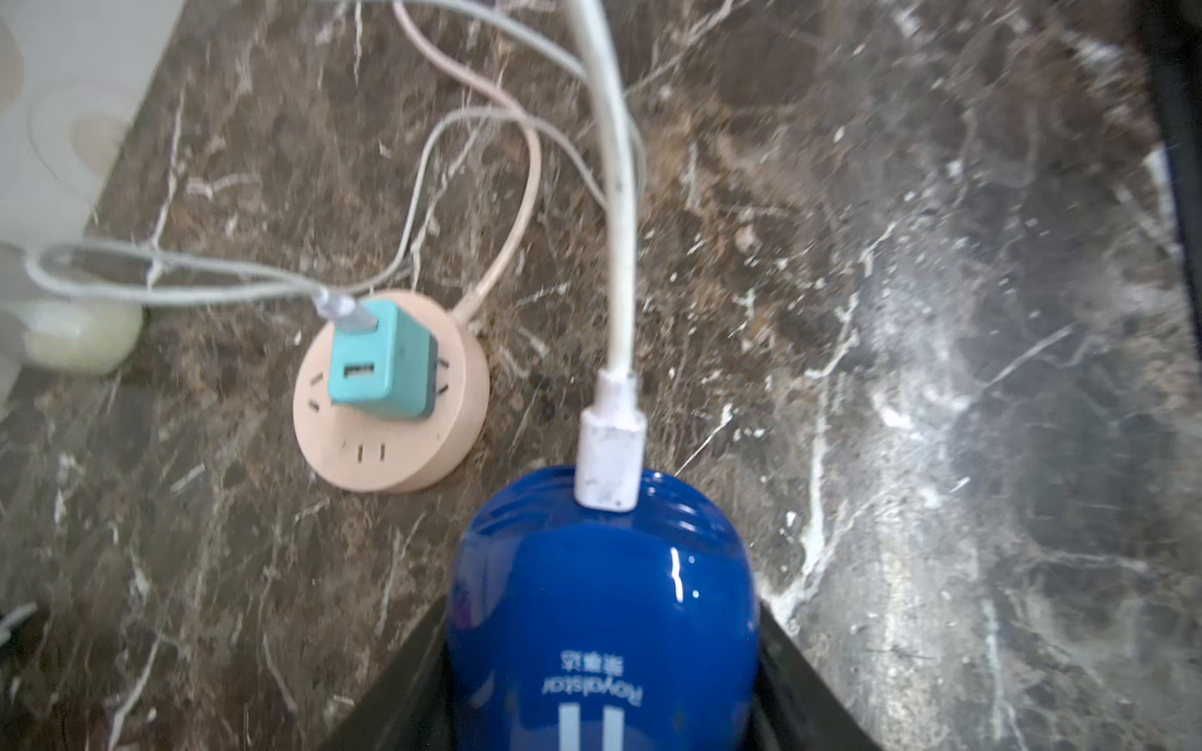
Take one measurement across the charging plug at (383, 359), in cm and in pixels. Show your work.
True size ≈ 4.5 cm
Edge pixels: (331, 354), (437, 365)
Size in the image = √((437 − 331)² + (365 − 354)²) = 107 px
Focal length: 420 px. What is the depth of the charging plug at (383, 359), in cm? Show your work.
Distance = focal length × true size ÷ size in the image = 420 × 4.5 ÷ 107 = 17.7 cm
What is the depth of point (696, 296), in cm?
23.0
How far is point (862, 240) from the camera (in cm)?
22.1
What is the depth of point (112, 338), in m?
0.286
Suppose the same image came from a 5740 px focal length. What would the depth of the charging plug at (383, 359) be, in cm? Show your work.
Distance = focal length × true size ÷ size in the image = 5740 × 4.5 ÷ 107 = 241.4 cm
